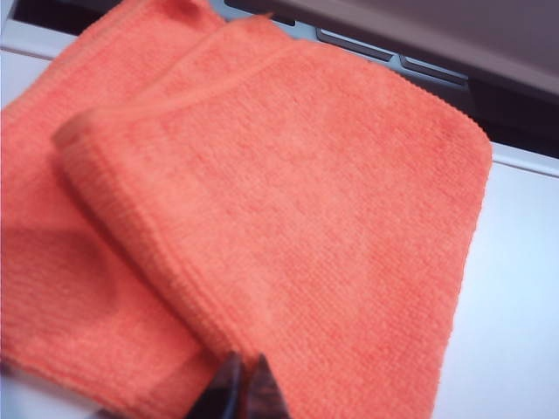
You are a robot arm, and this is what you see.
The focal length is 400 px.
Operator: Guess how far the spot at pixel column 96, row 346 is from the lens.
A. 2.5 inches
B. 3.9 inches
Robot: B
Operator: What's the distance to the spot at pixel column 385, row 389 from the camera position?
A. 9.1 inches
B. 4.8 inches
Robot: B
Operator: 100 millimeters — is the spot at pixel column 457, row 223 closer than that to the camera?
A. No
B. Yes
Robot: A
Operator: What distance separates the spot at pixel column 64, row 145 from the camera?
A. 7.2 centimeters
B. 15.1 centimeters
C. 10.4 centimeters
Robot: C
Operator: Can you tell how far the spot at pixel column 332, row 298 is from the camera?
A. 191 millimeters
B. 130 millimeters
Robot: B
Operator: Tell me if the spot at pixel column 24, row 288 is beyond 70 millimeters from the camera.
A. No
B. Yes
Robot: B
